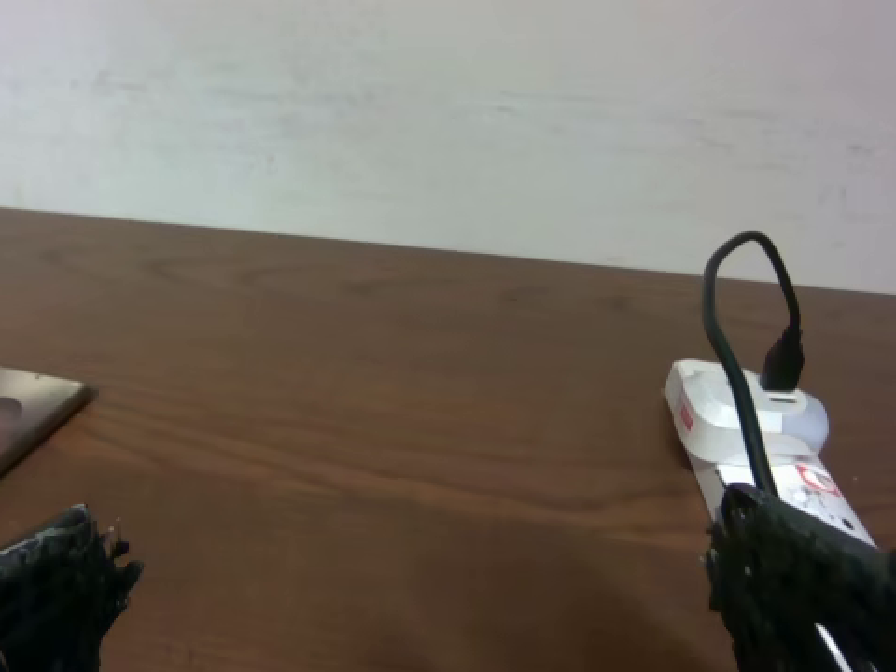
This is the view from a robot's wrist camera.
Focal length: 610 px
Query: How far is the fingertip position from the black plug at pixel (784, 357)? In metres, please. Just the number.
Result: 0.321
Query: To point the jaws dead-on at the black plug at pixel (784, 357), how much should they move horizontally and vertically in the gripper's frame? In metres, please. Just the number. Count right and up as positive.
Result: (0.215, -0.079)
